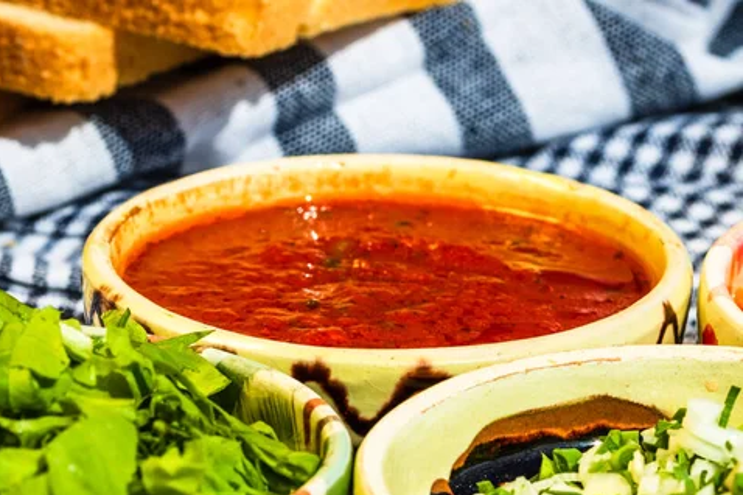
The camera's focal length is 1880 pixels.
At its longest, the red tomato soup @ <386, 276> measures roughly 4.5 in.
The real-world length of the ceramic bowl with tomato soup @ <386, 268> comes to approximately 5.3 in.
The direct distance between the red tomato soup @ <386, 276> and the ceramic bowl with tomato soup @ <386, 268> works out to 0.2 in.
